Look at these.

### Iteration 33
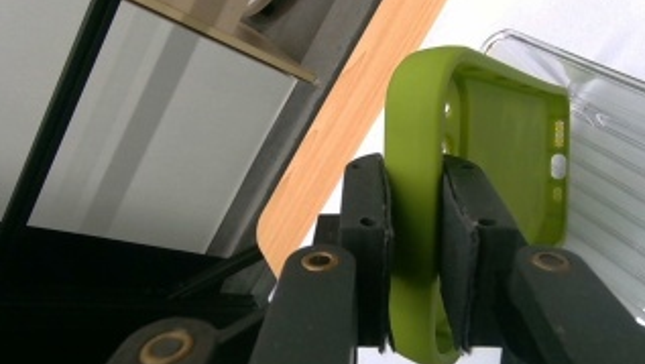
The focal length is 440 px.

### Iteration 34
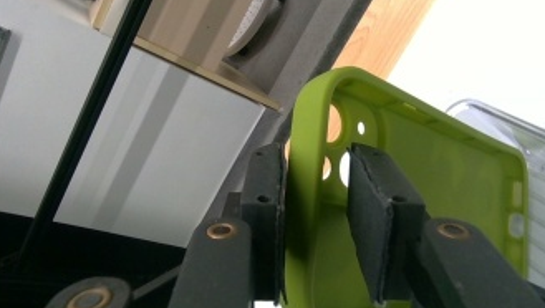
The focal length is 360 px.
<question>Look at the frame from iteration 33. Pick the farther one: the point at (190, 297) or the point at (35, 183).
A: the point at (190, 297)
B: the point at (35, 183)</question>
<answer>A</answer>
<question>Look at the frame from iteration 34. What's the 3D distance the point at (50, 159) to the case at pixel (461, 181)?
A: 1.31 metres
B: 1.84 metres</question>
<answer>A</answer>
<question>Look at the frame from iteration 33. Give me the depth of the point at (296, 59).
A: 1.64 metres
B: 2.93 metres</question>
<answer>A</answer>
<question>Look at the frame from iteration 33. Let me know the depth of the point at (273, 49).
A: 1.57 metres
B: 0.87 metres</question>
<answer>A</answer>
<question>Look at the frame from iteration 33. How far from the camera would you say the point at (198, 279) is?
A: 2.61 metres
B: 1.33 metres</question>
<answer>B</answer>
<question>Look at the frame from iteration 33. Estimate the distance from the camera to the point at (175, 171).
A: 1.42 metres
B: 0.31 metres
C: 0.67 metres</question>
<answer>A</answer>
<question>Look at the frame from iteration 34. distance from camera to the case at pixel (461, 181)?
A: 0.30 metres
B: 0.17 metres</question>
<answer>B</answer>
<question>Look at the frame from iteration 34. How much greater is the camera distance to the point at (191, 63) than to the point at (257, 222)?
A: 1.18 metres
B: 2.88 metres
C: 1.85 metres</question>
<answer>A</answer>
